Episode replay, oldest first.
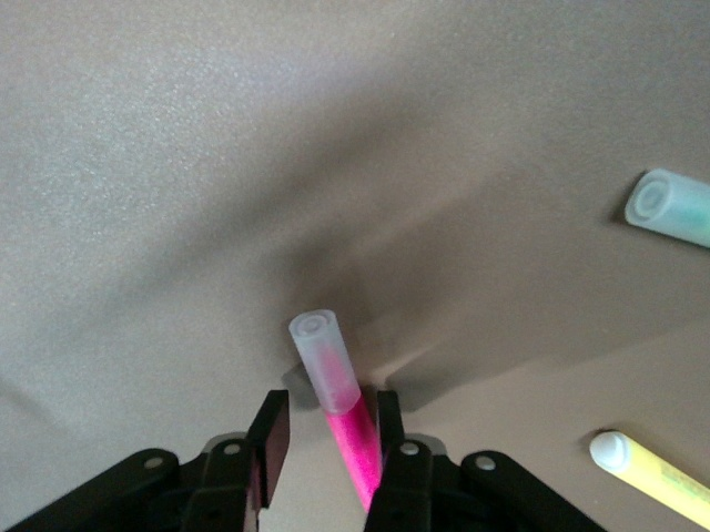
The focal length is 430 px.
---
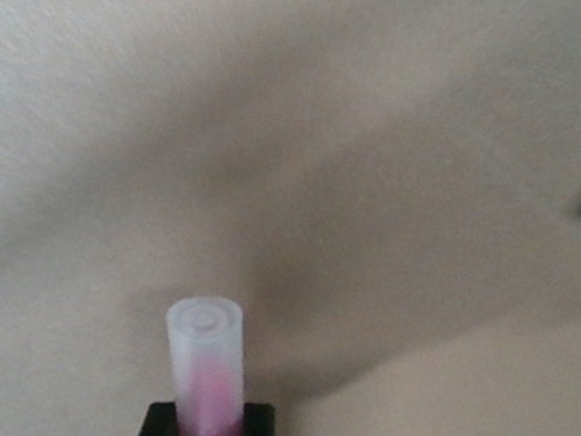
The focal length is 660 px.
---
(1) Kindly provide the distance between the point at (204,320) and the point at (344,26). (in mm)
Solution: 68mm.
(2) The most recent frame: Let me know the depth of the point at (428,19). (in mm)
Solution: 135mm.
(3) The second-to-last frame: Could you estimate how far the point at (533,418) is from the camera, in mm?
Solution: 166mm.
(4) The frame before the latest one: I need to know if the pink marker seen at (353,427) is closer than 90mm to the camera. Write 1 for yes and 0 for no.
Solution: 0
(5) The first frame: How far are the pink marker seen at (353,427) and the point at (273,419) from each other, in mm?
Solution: 32mm.
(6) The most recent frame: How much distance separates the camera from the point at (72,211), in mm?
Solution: 153mm.
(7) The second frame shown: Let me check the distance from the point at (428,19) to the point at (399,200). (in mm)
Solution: 40mm.
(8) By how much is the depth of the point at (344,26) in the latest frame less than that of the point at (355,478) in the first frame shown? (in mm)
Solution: 38mm.
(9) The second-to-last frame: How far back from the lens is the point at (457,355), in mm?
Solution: 152mm.
